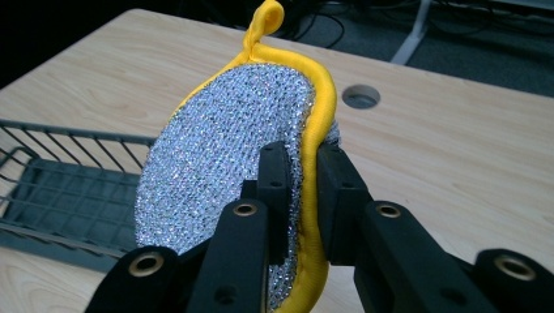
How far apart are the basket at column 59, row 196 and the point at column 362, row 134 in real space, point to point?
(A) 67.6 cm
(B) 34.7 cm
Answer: (B) 34.7 cm
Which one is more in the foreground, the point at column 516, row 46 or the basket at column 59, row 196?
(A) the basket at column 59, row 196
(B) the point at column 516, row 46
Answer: (A) the basket at column 59, row 196
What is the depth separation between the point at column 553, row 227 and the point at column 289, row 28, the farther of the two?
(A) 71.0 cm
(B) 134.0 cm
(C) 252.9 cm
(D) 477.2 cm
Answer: (B) 134.0 cm
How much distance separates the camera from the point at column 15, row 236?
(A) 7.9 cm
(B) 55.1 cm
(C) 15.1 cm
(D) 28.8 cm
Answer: (D) 28.8 cm
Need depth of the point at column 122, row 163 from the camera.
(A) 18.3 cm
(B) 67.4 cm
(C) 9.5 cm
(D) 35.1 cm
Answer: (D) 35.1 cm
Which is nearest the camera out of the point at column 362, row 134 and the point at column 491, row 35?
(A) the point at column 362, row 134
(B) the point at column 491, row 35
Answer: (A) the point at column 362, row 134
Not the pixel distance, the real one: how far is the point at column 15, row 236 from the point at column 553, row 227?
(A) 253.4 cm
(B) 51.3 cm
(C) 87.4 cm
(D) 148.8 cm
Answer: (B) 51.3 cm
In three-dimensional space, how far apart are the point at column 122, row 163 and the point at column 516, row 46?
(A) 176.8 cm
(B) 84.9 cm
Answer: (A) 176.8 cm
